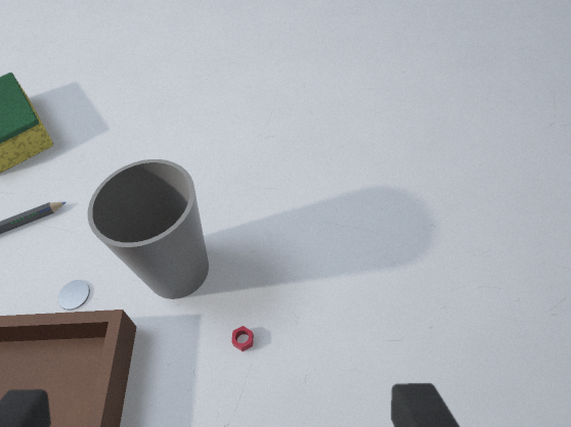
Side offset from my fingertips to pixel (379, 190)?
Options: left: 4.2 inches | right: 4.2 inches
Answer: right: 4.2 inches
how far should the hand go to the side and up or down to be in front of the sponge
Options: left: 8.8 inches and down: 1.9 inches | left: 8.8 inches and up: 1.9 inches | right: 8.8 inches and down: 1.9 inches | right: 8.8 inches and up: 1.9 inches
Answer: left: 8.8 inches and up: 1.9 inches
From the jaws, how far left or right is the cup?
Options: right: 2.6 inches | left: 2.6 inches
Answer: left: 2.6 inches
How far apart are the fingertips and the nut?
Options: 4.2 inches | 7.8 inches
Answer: 7.8 inches
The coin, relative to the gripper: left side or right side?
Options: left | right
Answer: left
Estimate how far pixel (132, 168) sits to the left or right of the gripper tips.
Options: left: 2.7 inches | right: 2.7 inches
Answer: left: 2.7 inches
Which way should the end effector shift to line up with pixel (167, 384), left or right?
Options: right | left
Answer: left
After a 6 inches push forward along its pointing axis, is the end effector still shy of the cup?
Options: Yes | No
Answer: Yes
